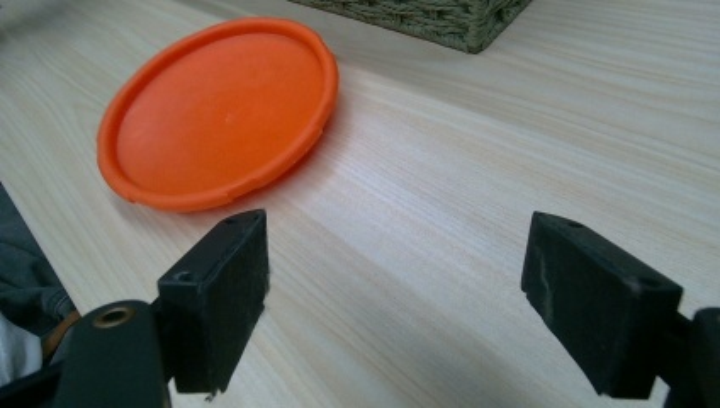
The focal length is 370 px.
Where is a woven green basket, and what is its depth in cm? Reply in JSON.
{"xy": [459, 22], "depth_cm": 21.5}
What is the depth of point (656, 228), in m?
0.145
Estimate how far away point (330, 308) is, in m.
0.156
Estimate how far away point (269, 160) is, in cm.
18.7
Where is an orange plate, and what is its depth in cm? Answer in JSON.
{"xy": [218, 113], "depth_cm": 23.5}
